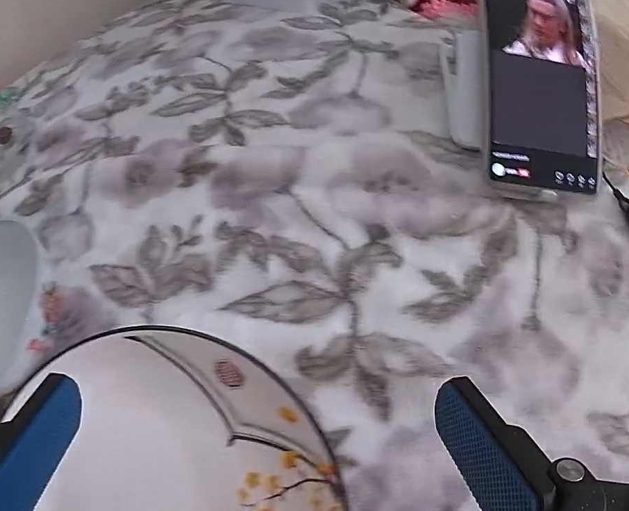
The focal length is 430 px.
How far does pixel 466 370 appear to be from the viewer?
18.4 centimetres

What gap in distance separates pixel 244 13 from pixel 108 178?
0.225 m

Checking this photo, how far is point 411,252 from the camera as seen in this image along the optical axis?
0.217m

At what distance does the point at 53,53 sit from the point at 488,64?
510 mm

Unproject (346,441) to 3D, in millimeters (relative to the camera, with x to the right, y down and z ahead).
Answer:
(16, 81, 176)

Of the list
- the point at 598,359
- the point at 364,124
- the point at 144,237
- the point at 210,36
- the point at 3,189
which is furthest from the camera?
the point at 210,36

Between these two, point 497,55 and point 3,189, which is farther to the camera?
point 3,189

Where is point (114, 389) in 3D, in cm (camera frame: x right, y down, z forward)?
(-9.8, 6.8, 18.8)

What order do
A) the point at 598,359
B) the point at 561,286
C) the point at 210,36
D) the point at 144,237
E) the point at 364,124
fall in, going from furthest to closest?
the point at 210,36 → the point at 364,124 → the point at 144,237 → the point at 561,286 → the point at 598,359

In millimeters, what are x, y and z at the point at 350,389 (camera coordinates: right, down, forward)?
(17, 60, 187)

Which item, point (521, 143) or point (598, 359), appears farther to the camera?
point (521, 143)

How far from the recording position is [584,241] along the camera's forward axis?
0.205m

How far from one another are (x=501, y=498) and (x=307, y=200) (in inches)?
7.57

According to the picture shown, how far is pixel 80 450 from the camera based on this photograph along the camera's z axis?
7.17 inches

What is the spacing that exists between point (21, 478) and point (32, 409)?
0.018 metres

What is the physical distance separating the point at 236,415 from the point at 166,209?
0.138 meters

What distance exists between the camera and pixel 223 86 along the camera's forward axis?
0.310m

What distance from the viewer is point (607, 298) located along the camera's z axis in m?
0.188

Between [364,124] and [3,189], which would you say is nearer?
[364,124]

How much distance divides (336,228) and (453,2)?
273 millimetres

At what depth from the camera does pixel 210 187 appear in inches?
10.13

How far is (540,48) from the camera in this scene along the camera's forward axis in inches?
7.75

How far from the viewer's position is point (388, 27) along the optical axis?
0.323m
